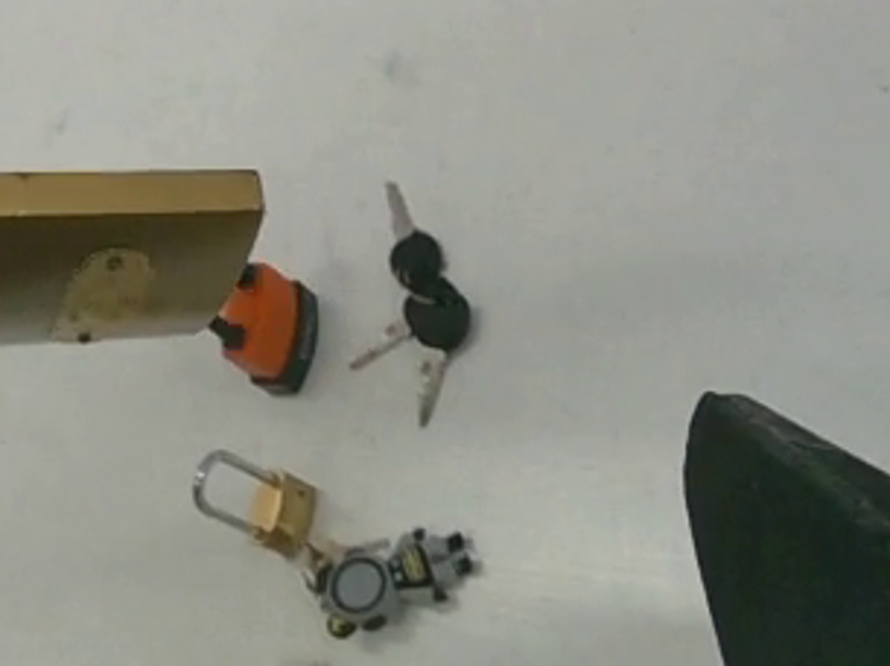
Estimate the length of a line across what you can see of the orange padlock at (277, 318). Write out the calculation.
Real size ~ 4.3 cm
Edges: (245, 371), (299, 285)
Size in the image = sqrt((299 - 245)**2 + (371 - 285)**2) = 102 px
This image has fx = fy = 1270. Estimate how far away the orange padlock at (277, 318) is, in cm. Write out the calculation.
Distance = focal length * real size / size in the image = 1270 * 4.3 / 102 = 53.5 cm
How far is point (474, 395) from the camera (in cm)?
49.8
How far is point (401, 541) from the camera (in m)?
0.474
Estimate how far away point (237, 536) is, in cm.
52.0
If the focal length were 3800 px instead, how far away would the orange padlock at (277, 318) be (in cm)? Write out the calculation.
Distance = focal length * real size / size in the image = 3800 * 4.3 / 102 = 160.2 cm
